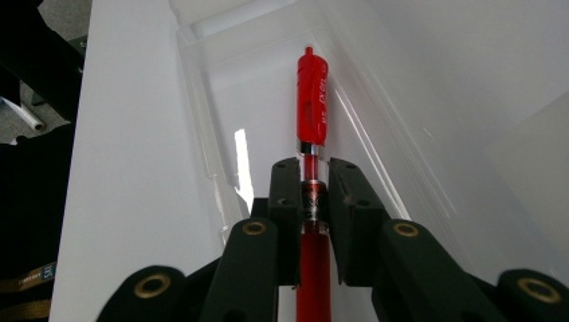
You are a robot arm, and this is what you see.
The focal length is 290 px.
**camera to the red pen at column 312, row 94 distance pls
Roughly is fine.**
11 cm

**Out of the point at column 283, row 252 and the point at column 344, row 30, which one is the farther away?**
The point at column 344, row 30

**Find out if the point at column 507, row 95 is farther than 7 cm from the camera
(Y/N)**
Y

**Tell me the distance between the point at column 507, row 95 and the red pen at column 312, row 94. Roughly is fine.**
9 cm

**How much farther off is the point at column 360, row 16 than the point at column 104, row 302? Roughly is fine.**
4 cm

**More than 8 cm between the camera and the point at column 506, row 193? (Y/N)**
Y

